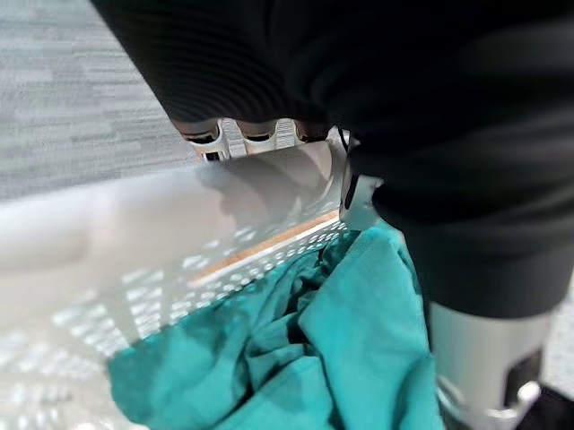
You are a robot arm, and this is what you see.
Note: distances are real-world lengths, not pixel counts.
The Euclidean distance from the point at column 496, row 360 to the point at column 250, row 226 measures 7.3 cm.
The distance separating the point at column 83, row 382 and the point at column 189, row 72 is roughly 13.6 cm.
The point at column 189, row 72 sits 7.2 cm from the camera.
